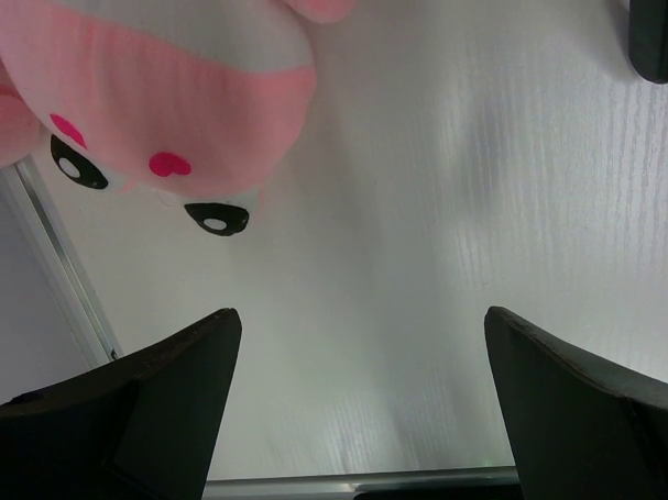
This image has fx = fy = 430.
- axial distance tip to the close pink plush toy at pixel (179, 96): 0.046 m
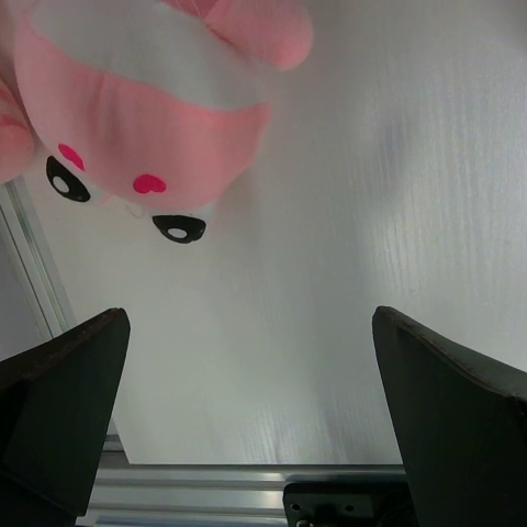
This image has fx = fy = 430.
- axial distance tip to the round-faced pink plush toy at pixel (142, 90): 0.072 m
